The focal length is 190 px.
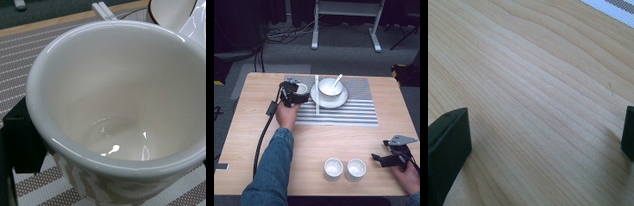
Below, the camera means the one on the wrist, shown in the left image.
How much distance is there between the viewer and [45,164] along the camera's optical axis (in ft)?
0.53

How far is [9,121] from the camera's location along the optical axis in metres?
0.07

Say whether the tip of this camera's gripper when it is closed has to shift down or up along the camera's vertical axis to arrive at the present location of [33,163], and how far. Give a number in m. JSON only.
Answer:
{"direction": "down", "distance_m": 0.030}

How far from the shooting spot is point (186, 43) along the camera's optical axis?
0.09 metres

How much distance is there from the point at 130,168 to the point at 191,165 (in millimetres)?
20

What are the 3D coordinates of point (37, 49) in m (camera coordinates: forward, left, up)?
(0.234, 0.082, 0.067)

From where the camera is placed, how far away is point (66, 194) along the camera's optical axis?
15.0 centimetres

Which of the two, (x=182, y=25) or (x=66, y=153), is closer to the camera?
(x=66, y=153)

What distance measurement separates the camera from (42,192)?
0.15 metres

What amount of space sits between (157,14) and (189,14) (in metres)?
0.04

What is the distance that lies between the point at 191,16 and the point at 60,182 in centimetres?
20.9

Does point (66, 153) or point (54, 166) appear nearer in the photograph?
point (66, 153)

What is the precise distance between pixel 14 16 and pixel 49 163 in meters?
1.43

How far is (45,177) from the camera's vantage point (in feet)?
0.51

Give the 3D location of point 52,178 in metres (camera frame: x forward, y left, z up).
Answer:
(0.156, 0.042, -0.063)

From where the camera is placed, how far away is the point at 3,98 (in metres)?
0.19

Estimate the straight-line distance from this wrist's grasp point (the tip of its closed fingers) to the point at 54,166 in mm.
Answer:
94

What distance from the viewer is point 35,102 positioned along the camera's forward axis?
69mm

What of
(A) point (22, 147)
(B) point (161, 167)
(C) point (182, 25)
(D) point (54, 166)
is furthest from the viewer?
(C) point (182, 25)

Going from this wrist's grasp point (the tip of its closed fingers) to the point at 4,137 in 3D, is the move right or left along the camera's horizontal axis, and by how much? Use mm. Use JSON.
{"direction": "left", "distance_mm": 44}

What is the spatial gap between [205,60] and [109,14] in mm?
162

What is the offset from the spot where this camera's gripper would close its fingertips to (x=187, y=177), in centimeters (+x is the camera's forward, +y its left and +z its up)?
(5.5, -6.8, -7.0)

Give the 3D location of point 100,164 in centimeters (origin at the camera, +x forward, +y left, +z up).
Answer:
(5.4, 0.1, -1.8)

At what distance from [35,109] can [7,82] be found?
16.1 cm

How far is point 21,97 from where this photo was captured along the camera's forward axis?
195 millimetres

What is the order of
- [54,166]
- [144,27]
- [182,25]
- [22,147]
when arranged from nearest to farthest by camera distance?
[22,147] → [144,27] → [54,166] → [182,25]

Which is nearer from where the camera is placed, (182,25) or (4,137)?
(4,137)
